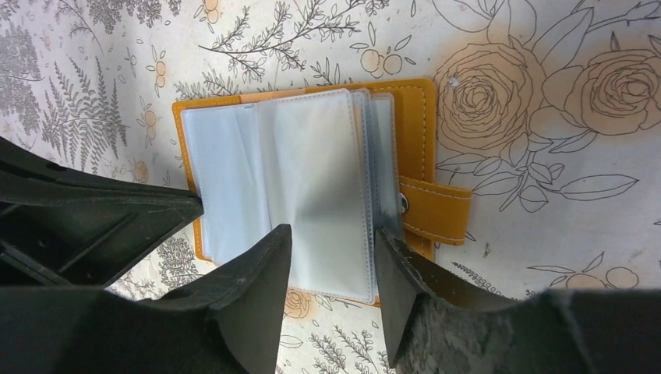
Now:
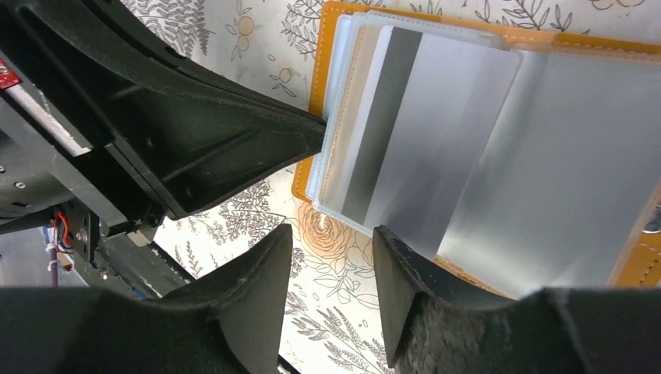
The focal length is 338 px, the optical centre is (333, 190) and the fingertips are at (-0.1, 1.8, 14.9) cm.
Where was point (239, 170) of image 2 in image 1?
[132, 247]
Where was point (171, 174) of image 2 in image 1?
[66, 265]
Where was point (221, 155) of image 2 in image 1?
[111, 239]
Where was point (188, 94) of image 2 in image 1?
[63, 201]
